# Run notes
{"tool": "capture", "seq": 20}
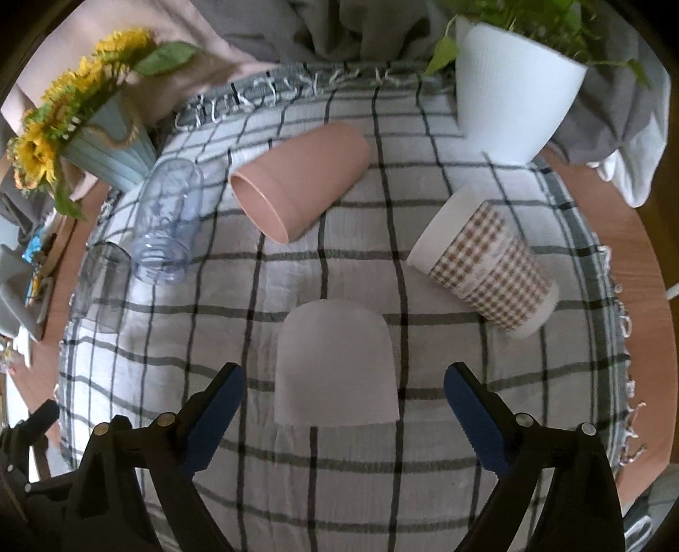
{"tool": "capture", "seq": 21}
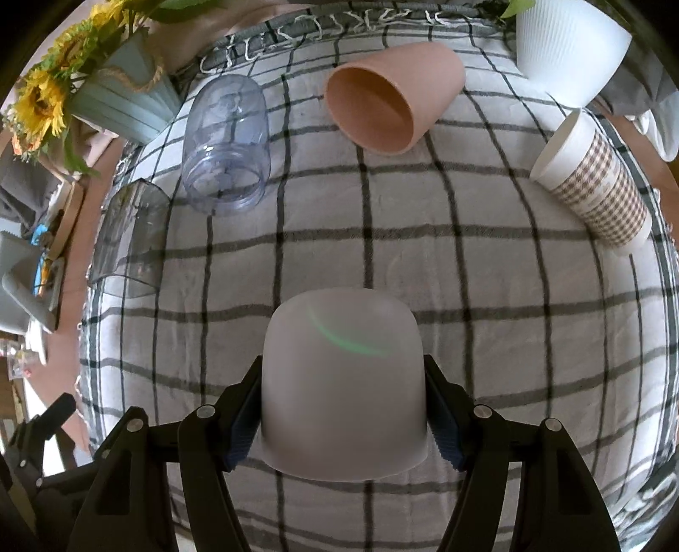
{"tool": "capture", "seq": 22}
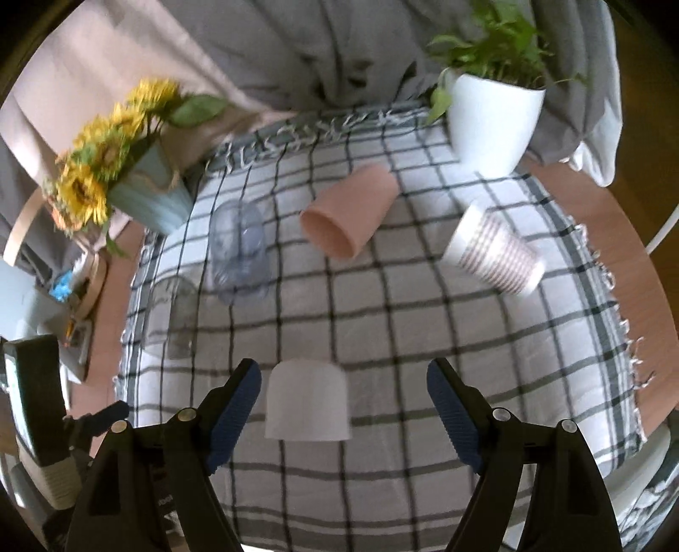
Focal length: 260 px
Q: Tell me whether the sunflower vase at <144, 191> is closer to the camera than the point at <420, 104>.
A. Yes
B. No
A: A
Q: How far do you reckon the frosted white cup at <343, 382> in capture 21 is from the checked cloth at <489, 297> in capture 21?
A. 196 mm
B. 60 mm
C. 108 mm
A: C
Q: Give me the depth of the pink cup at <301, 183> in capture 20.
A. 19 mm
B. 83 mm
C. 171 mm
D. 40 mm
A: C
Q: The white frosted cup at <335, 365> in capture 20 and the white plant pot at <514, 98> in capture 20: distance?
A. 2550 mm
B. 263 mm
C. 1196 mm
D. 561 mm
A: B
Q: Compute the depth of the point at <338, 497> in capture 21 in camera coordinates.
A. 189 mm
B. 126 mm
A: B
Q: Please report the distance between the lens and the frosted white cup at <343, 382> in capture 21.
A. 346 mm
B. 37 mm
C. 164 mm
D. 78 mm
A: D
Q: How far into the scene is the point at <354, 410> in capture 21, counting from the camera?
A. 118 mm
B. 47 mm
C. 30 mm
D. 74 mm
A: D
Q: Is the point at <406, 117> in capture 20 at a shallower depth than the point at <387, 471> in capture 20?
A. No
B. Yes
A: A
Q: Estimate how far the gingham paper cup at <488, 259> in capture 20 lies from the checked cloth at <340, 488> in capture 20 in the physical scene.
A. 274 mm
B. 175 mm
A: B
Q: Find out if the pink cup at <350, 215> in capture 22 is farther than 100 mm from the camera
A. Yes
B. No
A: A
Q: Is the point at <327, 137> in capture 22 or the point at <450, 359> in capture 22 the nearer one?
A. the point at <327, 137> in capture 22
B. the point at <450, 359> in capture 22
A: B
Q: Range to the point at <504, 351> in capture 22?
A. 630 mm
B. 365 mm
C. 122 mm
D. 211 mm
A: D
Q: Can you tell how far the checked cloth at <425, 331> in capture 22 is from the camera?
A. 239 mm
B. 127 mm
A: A
